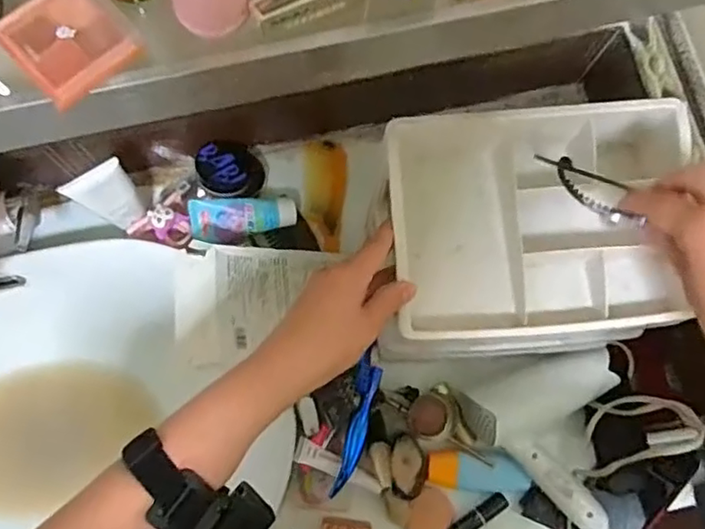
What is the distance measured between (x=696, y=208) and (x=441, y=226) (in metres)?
0.20

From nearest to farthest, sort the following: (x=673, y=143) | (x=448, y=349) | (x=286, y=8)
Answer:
1. (x=286, y=8)
2. (x=673, y=143)
3. (x=448, y=349)

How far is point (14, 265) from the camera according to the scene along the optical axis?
0.65m

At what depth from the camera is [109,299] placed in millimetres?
724

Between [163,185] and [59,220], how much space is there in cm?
13.5

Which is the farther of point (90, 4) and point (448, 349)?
point (448, 349)

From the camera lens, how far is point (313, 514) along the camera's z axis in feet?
2.17

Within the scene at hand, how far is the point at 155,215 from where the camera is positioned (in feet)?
2.22

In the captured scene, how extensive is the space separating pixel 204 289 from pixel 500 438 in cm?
34.8

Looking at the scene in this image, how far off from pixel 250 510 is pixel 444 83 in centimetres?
51.0

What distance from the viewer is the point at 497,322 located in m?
0.51

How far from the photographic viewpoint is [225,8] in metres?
0.33

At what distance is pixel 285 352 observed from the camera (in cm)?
38.1

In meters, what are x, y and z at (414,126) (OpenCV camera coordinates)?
(0.047, -0.107, 0.478)

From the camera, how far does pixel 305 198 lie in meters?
0.73

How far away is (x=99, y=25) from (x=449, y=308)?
0.33 metres

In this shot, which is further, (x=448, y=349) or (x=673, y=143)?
(x=448, y=349)

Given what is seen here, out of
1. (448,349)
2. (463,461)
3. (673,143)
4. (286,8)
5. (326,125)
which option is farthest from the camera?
(326,125)

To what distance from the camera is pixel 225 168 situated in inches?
26.84

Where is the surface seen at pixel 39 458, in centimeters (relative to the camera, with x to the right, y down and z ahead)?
(-35.9, 22.3, 67.5)

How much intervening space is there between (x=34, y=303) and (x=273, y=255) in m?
0.30

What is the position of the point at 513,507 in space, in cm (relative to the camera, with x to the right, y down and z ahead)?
(17.4, 26.4, 66.3)

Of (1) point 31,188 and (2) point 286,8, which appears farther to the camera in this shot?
(1) point 31,188
